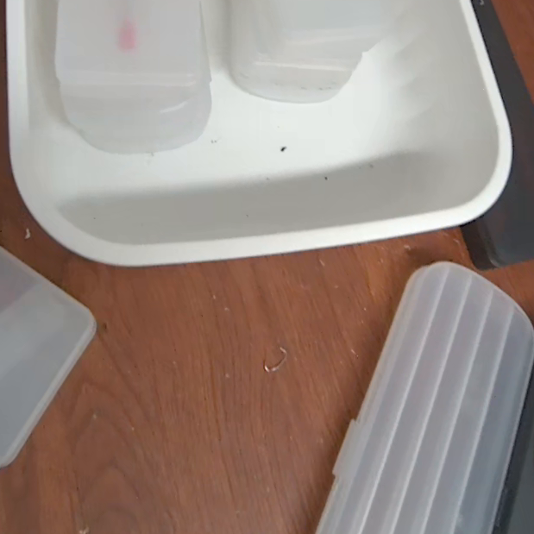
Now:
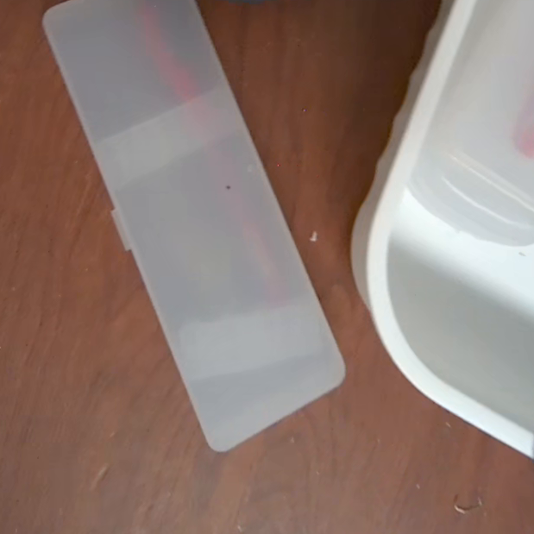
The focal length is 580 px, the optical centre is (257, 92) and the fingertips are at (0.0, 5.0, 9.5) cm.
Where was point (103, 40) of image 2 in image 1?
out of view
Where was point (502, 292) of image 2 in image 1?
[216, 179]
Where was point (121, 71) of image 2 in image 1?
out of view
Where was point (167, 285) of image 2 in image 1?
out of view
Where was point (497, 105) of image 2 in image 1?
[90, 27]
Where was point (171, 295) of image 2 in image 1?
out of view
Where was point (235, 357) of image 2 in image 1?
out of view
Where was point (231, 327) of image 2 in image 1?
out of view
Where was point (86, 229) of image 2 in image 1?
out of view
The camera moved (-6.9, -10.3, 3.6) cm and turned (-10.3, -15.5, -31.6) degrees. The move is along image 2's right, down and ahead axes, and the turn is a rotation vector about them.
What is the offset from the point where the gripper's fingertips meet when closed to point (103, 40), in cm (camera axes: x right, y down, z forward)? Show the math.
Same point in image 1: out of view, so can't triangulate
Estimated depth ≈ 26.1 cm
Right of the camera = (x - centre x) × depth / focal length = (103 - 257) × 26.1 / 580 = -6.9 cm
Down from the camera = (y - centre y) × depth / focal length = (40 - 92) × 26.1 / 580 = -2.3 cm
From the fingertips = (right, down, depth) - fingertips = (-6.9, -2.3, 26.1) - (0.0, 5.0, 9.5) = (-6.9, -7.3, 16.6) cm
Between the fingers? no
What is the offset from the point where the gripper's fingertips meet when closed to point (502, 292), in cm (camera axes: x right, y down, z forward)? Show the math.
Same point in image 1: (216, 179)
Lens distortion: small
With the camera's turn undone = (216, 179) rotated by (10.3, 15.5, 31.6) degrees = (355, 87)
Shift in y = 87 - 292 = -205 px
Pixels from centre = 87 - 92 = -5 px
Depth = (focal length × move down - pixels from centre × move ahead) / shift = (580 × (-10.3) - (-5) × 3.6) / (-205) = (-5974 - (-18)) / (-205) = -5956 / (-205) = 29.1 cm
Right of the camera ≈ 12.3 cm
Down from the camera ≈ 9.3 cm
From the fingertips = (right, down, depth) - fingertips = (12.3, 9.3, 29.1) - (0.0, 5.0, 9.5) = (12.3, 4.3, 19.6) cm
Between the fingers? no
